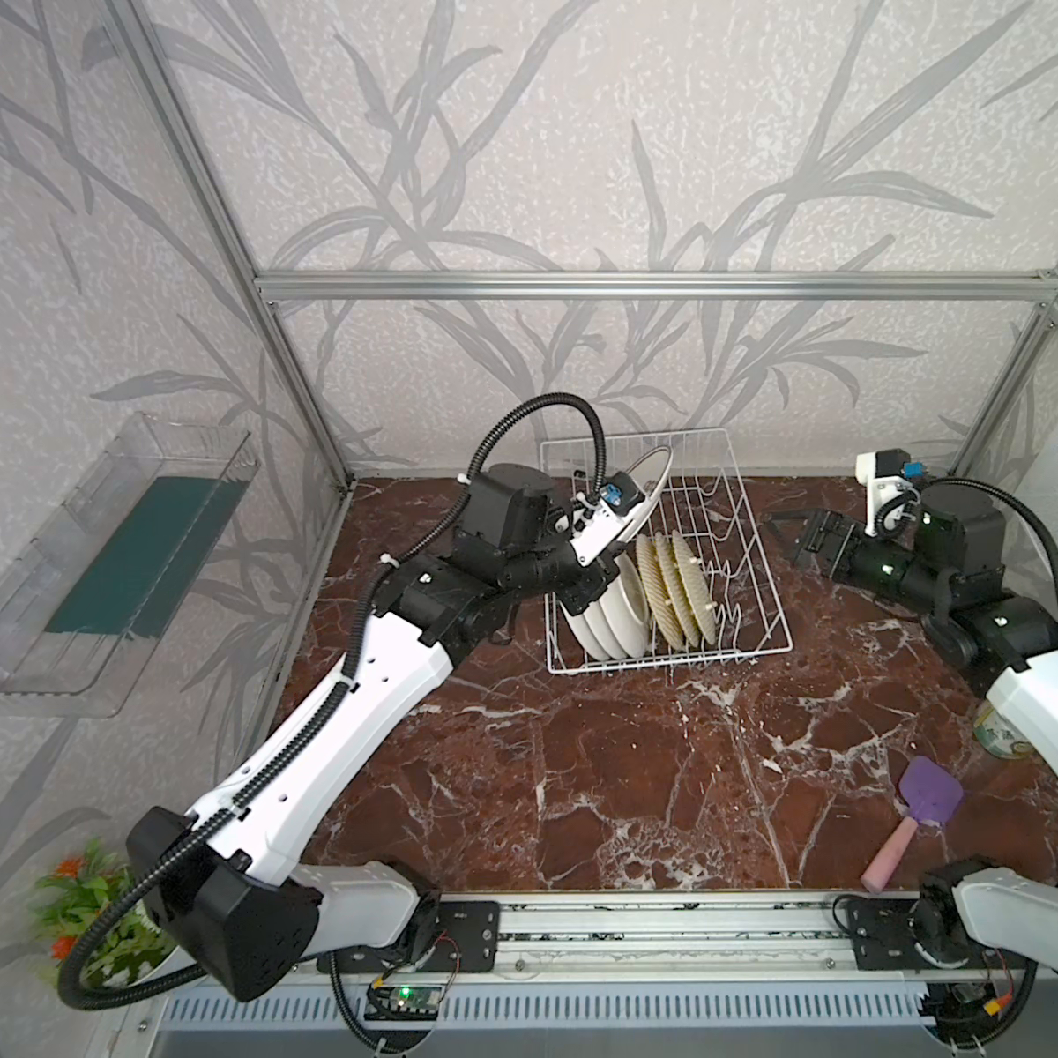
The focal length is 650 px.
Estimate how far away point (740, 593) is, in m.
1.069
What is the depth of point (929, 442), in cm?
123.2
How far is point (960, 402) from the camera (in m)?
1.166
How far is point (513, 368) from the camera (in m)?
1.106
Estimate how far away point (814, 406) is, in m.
1.174
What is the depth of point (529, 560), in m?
0.584
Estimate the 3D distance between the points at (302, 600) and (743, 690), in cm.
75.2
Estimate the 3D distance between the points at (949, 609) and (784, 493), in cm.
66.6
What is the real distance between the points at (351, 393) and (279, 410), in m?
0.119
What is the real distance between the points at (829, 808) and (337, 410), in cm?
101.6
